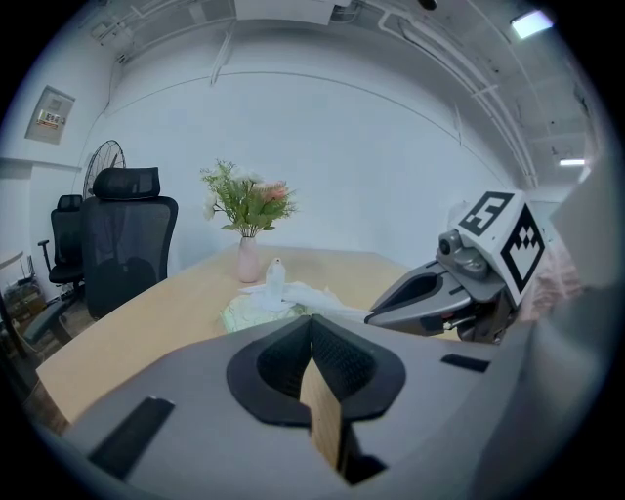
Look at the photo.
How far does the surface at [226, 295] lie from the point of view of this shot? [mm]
approx. 301 mm
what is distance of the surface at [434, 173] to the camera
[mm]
approx. 1042 mm
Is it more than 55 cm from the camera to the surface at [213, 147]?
yes
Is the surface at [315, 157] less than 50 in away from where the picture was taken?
yes
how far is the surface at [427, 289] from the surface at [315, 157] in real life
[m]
approx. 0.983 m
